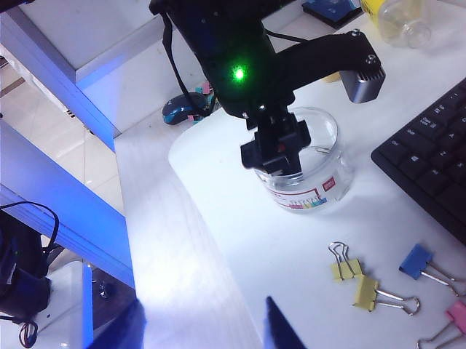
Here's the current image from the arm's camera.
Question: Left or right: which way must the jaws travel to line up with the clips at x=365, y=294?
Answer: right

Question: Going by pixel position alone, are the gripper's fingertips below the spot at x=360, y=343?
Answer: no

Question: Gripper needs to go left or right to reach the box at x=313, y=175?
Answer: right

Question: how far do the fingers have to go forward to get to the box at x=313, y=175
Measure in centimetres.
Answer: 20.4 centimetres

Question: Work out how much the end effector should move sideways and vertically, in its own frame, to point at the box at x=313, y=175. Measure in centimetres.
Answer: 7.6 centimetres to the right, 8.3 centimetres down

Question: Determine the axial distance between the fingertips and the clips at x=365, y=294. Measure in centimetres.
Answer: 12.7 centimetres

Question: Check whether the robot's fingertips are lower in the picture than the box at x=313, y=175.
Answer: yes

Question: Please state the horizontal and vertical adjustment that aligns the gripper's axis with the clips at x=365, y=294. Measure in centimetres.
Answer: 11.5 centimetres to the right, 15.3 centimetres down

